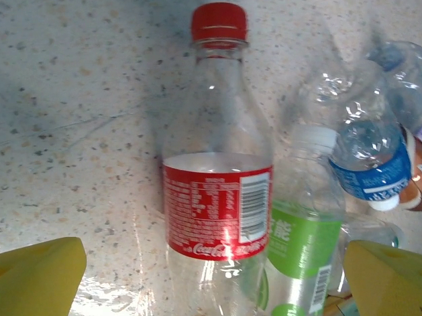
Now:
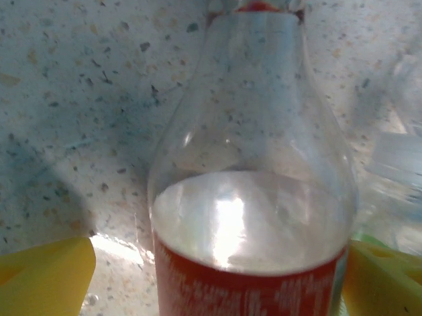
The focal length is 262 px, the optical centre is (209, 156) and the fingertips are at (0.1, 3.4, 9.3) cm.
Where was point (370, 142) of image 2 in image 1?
[289, 136]
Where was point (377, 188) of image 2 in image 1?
[296, 156]
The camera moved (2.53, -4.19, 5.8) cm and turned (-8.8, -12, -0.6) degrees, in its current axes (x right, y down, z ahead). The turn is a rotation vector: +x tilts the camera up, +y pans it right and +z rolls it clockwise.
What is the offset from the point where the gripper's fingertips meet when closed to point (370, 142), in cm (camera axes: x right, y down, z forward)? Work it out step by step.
Same point in image 1: (289, 136)
Lens distortion: small
Corrected for the turn = (289, 136) rotated by (8.8, 12, 0.6) degrees = (358, 92)
Shift in y = 92 - 142 = -50 px
Pixels from centre = 92 - 156 = -64 px
Depth = (focal length * move down - pixels from centre * move ahead) / shift = (262 * (-4.19) - (-64) * 5.8) / (-50) = (-1097.78 - (-371.2)) / (-50) = -726.58 / (-50) = 14.5 cm
Right of the camera = (x - centre x) * depth / focal length = (370 - 209) * 14.5 / 262 = 8.9 cm
Down from the camera = (y - centre y) * depth / focal length = (142 - 156) * 14.5 / 262 = -0.8 cm
From the fingertips = (right, down, depth) - fingertips = (8.9, -0.8, 14.5) - (0.1, 3.4, 9.3) = (8.8, -4.2, 5.2) cm
Between the fingers? no
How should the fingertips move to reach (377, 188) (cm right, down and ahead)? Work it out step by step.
Same point in image 1: (296, 156)
Lens distortion: small
Corrected for the turn = (296, 156) rotated by (8.8, 12, 0.6) degrees = (364, 115)
Shift in y = 115 - 188 = -73 px
Pixels from centre = 115 - 156 = -41 px
Depth = (focal length * move down - pixels from centre * move ahead) / shift = (262 * (-4.19) - (-41) * 5.8) / (-73) = (-1097.78 - (-237.8)) / (-73) = -859.98 / (-73) = 11.8 cm
Right of the camera = (x - centre x) * depth / focal length = (377 - 209) * 11.8 / 262 = 7.6 cm
Down from the camera = (y - centre y) * depth / focal length = (188 - 156) * 11.8 / 262 = 1.4 cm
From the fingertips = (right, down, depth) - fingertips = (7.6, 1.4, 11.8) - (0.1, 3.4, 9.3) = (7.5, -2.0, 2.5) cm
Between the fingers? no
